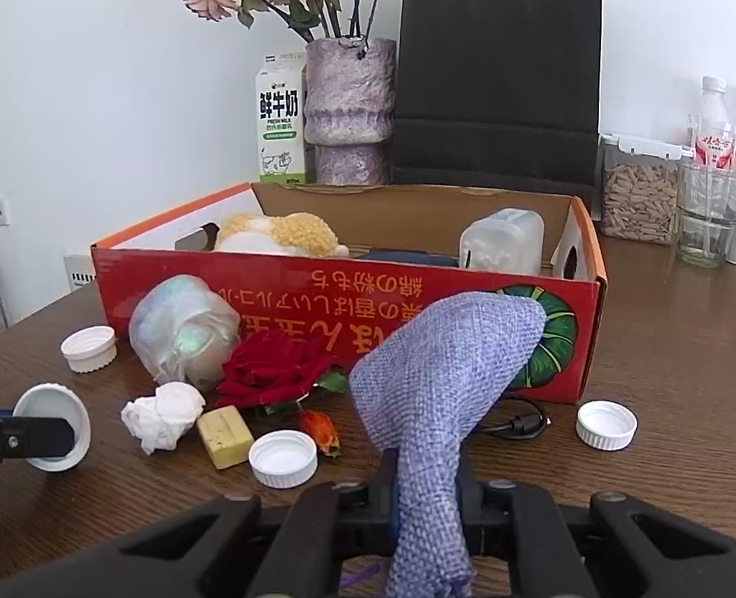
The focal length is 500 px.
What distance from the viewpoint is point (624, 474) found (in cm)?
19.5

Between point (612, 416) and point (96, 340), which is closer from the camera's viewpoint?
point (612, 416)

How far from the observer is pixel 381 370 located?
0.483 ft

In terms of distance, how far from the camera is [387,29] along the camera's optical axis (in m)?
0.68

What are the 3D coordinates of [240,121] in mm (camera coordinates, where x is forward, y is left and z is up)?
(838, 230, 316)

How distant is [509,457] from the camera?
0.21 metres

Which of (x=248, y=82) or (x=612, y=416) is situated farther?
(x=248, y=82)

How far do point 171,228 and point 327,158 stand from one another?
331 mm

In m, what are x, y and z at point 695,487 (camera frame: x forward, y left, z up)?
(0.180, -0.146, -0.084)

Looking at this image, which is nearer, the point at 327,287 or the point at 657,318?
the point at 327,287

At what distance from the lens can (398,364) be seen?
14.0cm

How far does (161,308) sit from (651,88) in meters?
0.65

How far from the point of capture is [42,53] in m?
0.99

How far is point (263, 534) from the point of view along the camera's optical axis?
82 mm

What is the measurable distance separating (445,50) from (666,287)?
0.38 m

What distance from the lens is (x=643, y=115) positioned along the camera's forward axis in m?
0.58

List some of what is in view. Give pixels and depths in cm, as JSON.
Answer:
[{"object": "red box", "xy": [349, 299], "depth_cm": 26.2}, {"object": "purple cloth pouch", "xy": [446, 374], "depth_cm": 12.0}]

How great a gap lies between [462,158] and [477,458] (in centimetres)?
46.3
